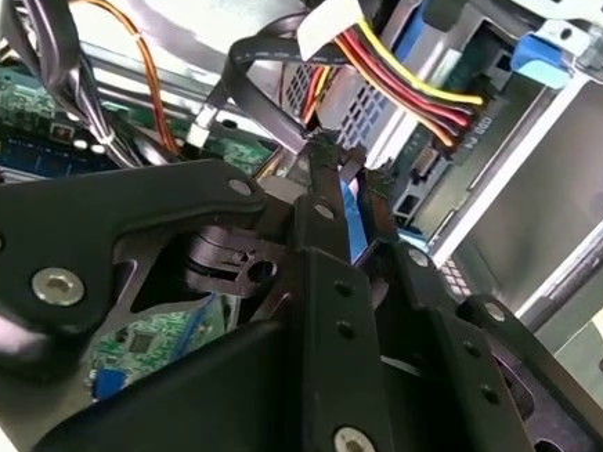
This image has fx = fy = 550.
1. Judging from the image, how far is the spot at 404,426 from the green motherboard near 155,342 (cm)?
roughly 35.7 centimetres
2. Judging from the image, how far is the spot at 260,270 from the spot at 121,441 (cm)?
roughly 5.8 centimetres
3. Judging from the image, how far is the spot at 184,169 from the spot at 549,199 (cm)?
roughly 18.8 centimetres
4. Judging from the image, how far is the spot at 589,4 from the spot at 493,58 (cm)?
roughly 2.9 centimetres
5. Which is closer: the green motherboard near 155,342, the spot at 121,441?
the spot at 121,441
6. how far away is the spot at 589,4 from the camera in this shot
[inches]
roughly 5.3 inches
